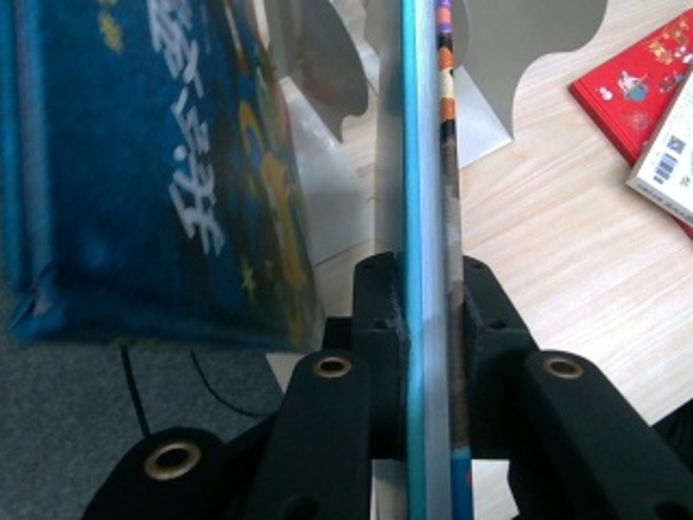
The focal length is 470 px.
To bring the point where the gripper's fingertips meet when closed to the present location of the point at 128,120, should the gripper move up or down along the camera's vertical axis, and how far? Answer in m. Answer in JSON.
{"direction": "up", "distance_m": 0.038}

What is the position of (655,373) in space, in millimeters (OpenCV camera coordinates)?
(248, 91, 360)

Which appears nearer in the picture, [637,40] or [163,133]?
[163,133]

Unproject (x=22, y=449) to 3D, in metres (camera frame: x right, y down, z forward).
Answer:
(-0.605, 0.356, 0.917)

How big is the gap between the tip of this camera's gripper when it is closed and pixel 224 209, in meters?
0.080

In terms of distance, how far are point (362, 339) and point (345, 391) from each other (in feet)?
0.043

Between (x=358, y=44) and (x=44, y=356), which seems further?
(x=44, y=356)

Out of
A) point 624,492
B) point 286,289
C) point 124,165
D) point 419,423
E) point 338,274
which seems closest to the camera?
point 624,492

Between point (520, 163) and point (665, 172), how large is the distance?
0.389 ft

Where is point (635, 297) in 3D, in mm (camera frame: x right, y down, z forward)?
(241, 32, 374)

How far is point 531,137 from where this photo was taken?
1.333ft

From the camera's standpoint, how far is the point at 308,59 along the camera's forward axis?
33.3cm

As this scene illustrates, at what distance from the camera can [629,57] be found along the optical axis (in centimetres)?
41.9

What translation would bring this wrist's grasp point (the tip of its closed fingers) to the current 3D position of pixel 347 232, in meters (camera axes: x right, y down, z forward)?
(-0.015, -0.029, 0.265)

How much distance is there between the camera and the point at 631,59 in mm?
419

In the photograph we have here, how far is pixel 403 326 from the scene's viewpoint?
83 millimetres

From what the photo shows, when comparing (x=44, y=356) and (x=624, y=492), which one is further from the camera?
(x=44, y=356)

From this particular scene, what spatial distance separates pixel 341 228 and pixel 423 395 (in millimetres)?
305

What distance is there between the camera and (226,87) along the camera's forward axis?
0.199 metres

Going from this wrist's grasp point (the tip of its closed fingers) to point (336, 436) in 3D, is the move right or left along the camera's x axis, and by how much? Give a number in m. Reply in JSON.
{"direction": "left", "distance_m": 0.018}

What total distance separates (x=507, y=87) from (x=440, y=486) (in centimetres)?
37.0

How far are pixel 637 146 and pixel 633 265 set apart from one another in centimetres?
10.8

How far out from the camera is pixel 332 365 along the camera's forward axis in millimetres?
76

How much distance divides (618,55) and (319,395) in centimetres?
48.4

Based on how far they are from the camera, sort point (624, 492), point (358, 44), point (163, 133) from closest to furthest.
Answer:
point (624, 492)
point (163, 133)
point (358, 44)

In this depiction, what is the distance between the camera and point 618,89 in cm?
41.1

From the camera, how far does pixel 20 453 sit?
0.915m
